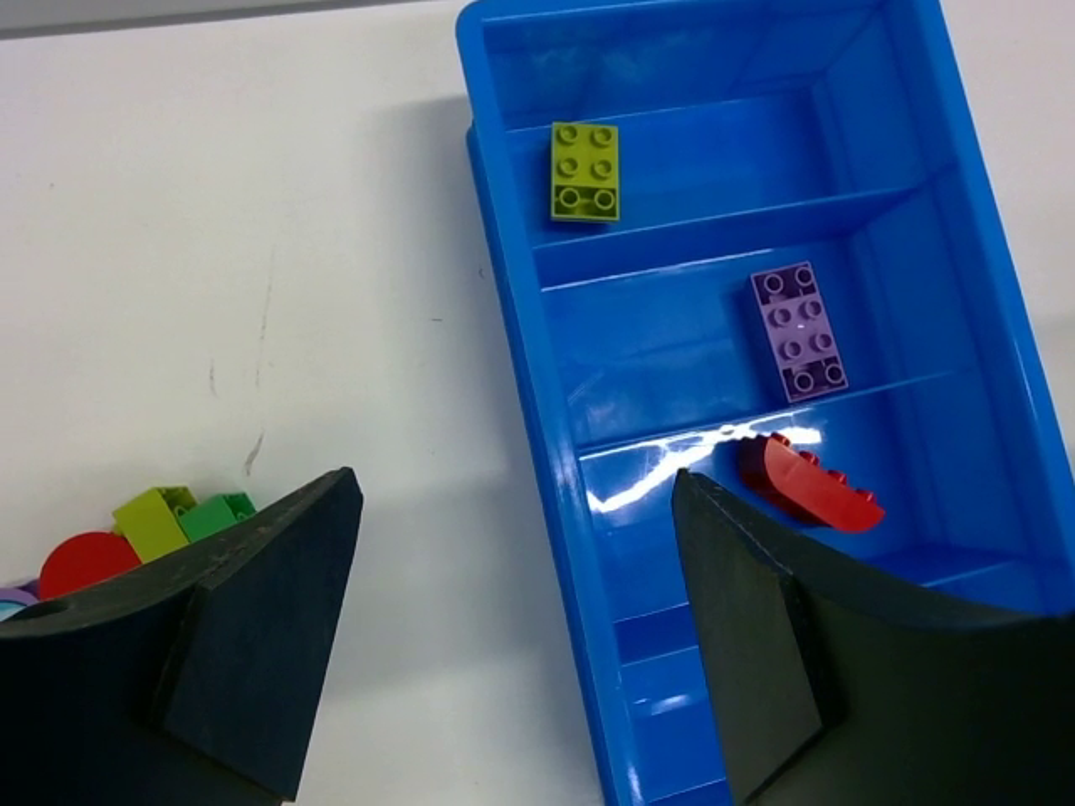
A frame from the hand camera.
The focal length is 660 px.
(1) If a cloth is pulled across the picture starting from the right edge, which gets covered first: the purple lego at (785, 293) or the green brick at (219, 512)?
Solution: The purple lego.
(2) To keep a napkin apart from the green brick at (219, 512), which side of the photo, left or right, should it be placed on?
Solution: Right.
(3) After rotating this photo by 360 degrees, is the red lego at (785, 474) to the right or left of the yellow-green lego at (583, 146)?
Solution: Right.
